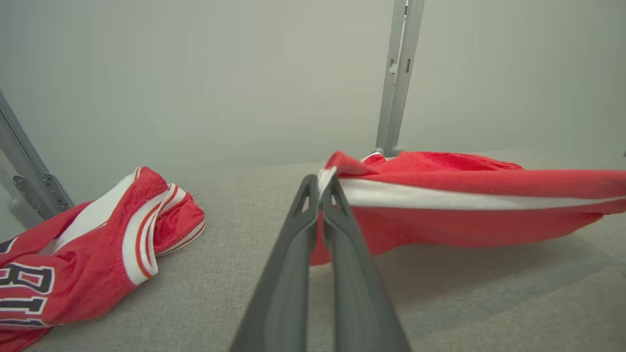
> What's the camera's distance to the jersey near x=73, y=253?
20.0 cm.
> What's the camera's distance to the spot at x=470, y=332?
18.5 cm.
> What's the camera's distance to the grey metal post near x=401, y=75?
65.2 cm.
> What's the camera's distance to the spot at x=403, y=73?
64.9 cm.
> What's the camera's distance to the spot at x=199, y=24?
53.3 cm.
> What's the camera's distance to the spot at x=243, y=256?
25.0 cm.
